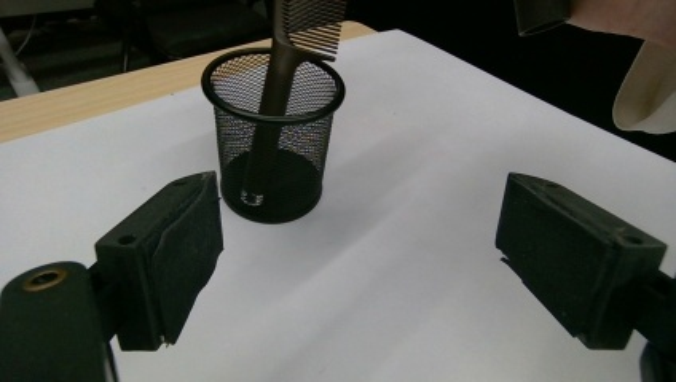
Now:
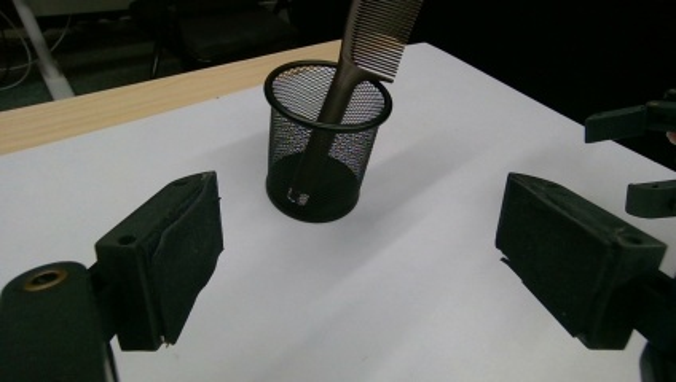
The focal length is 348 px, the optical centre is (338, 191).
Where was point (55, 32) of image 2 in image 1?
[21, 34]
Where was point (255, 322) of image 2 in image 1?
[205, 338]
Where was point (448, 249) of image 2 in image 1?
[420, 245]
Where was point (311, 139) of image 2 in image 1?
[256, 134]
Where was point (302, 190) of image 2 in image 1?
[255, 190]
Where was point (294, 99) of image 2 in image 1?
[245, 91]
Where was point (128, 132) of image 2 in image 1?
[71, 135]
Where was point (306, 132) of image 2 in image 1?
[252, 128]
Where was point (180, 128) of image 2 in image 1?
[131, 128]
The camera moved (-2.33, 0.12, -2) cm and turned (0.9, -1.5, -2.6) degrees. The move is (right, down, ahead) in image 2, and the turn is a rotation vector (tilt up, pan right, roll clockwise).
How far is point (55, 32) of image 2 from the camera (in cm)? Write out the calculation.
Same point in image 1: (21, 34)
Lens distortion: small
With the camera's turn undone = (21, 34) rotated by (-0.9, 1.5, 2.6) degrees = (46, 30)
Shift in x = 46 - 55 = -9 px, too small to triangulate
Depth ≈ 151.9 cm
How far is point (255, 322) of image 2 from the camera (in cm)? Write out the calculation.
Same point in image 1: (205, 338)
Lens distortion: small
With the camera's turn undone = (205, 338) rotated by (-0.9, 1.5, 2.6) degrees = (208, 337)
Shift in x = 208 - 255 = -47 px
Pixels from centre = 208 - 338 = -130 px
Depth = (focal length × move right - pixels from centre × move ahead) / shift = (348 × (-2.33) - (-130) × (-2)) / (-47) = (-810.84 - 260) / (-47) = -1070.84 / (-47) = 22.8 cm
